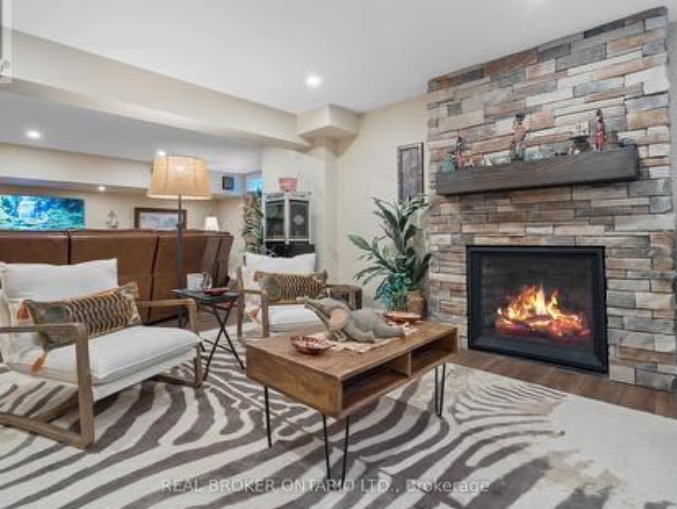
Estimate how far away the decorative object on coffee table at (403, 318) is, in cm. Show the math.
Edge pixels: (385, 316), (422, 318)
True span ~ 22.0 cm
Span in the image = sqrt((422 - 385)**2 + (318 - 316)**2) = 37 px
Focal length ~ 380 px
Distance from the camera = focal length * true span / span in the image = 380 * 22.0 / 37 = 225.9 cm
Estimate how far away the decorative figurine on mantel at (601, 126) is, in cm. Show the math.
Edge pixels: (600, 108), (600, 149)
True span ~ 28.8 cm
Span in the image = 149 - 108 = 41 px
Distance from the camera = focal length * true span / span in the image = 380 * 28.8 / 41 = 266.9 cm
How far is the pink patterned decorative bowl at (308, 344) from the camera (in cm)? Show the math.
Edge pixels: (291, 344), (330, 347)
True span ~ 17.3 cm
Span in the image = sqrt((330 - 291)**2 + (347 - 344)**2) = 39 px
Distance from the camera = focal length * true span / span in the image = 380 * 17.3 / 39 = 168.6 cm
